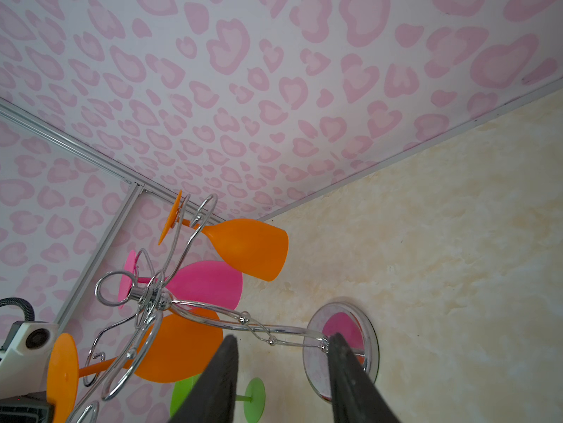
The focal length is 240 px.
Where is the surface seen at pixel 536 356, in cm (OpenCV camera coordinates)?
(26.2, 13.9, 24.3)

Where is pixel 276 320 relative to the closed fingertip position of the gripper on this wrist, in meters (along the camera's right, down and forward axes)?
(-0.011, 0.192, 0.469)

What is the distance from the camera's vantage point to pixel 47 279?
646 millimetres

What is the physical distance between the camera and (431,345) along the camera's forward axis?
314mm

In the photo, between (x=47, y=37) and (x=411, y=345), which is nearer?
(x=411, y=345)

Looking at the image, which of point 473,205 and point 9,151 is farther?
point 9,151

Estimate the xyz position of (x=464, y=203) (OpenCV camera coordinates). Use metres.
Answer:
(0.277, -0.012, 0.360)

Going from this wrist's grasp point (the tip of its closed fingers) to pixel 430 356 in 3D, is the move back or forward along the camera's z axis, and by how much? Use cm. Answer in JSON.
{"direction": "forward", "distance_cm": 21.5}

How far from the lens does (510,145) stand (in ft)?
1.14

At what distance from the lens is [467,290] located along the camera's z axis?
0.31 m

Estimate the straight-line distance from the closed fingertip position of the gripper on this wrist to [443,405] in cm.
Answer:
31.5

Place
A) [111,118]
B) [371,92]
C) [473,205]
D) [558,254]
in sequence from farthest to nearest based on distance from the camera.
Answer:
1. [111,118]
2. [371,92]
3. [473,205]
4. [558,254]

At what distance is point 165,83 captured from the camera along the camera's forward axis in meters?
0.51

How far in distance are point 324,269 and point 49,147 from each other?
872 mm

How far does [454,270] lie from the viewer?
331mm

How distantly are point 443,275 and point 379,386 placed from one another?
0.576 feet

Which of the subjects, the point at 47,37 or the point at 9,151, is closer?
the point at 47,37

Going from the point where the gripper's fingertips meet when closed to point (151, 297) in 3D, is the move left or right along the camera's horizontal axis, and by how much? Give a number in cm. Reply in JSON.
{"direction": "left", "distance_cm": 13.2}

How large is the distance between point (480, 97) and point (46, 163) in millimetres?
1075

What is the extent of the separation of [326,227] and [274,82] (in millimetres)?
316

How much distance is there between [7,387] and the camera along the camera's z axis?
259mm

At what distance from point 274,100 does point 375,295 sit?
15.64 inches

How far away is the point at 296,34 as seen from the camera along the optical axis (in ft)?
1.25

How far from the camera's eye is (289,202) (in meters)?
0.78

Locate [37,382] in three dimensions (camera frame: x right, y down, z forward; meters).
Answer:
(-0.295, 0.193, 0.282)

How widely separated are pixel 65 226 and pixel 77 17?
1.727 ft

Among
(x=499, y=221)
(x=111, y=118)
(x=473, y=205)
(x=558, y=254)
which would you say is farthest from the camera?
(x=111, y=118)
